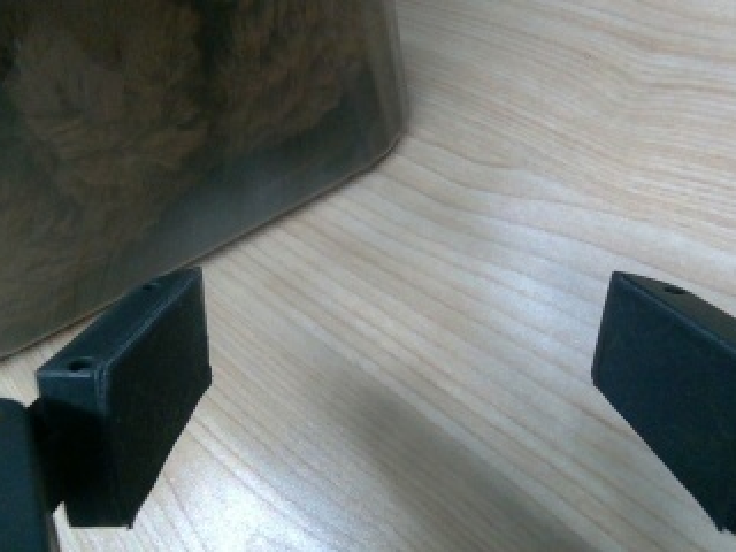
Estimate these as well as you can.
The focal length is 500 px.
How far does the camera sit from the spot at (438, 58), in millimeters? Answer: ~196 mm
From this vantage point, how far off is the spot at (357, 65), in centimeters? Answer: ~14.0 cm
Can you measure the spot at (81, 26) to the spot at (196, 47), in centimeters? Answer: ~2.4 cm
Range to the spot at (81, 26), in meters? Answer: ~0.100 m
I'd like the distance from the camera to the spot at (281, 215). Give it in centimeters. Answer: ~17.5 cm
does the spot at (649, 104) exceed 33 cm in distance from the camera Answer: Nope
